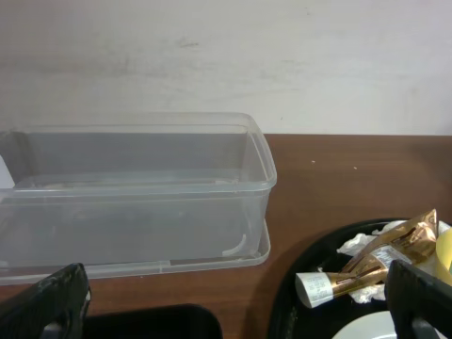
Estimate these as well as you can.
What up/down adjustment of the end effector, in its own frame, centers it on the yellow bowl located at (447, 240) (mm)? Move the gripper 121 millimetres down.
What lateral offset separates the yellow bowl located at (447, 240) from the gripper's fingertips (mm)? Something like 205 millimetres to the right.
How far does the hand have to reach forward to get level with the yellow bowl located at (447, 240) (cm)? 16.7 centimetres.
